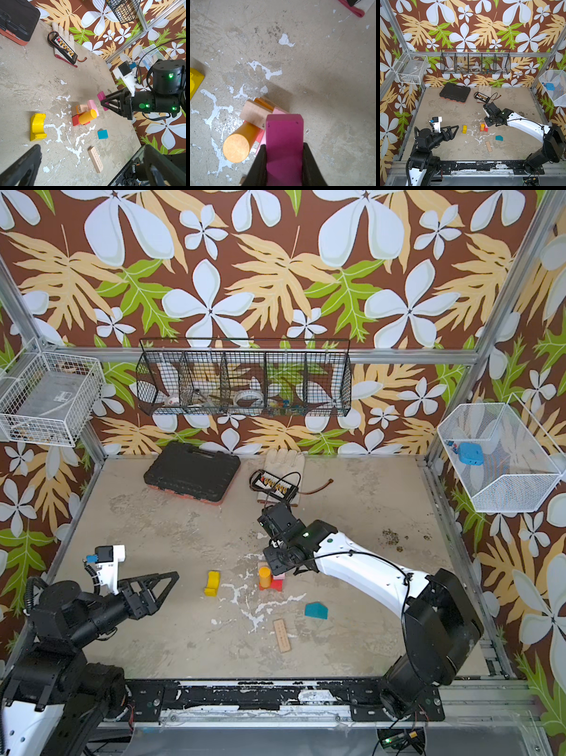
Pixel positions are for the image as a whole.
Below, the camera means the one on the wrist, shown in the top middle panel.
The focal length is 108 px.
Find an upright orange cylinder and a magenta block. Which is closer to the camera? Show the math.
Upright orange cylinder: pixel (237, 148), depth: about 11.7 cm
Magenta block: pixel (284, 130), depth: about 8.1 cm
Compare the depths: 8.1 < 11.7
Closer to the camera: magenta block
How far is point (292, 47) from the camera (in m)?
0.209
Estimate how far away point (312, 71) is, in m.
0.209
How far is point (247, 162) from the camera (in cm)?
20.6
